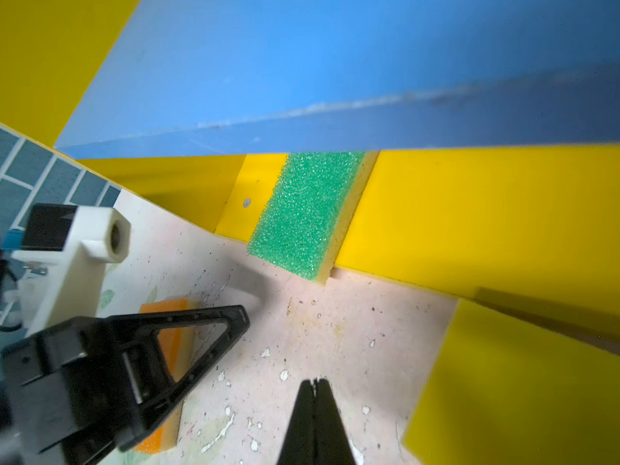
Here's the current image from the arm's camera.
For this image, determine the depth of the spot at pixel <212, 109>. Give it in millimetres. Approximately 73 mm.
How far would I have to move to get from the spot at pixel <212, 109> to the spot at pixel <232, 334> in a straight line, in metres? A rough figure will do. Just about 0.13 m.
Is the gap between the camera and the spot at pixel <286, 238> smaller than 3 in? No.
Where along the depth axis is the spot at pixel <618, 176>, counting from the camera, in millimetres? Depth: 127 mm.
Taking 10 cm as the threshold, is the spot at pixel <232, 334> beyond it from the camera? Yes.
